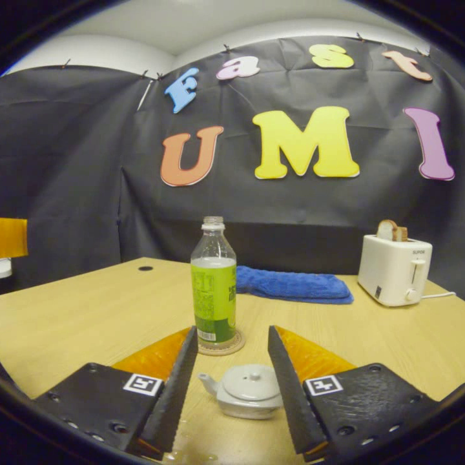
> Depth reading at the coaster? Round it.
Looking through the camera, the coaster is about 27 centimetres away.
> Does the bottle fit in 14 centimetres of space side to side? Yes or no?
yes
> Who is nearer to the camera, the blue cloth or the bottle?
The nearer to the camera, of the blue cloth and the bottle, is the bottle.
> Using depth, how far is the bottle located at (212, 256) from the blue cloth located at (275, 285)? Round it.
The distance of the bottle located at (212, 256) from the blue cloth located at (275, 285) is about 33 centimetres.
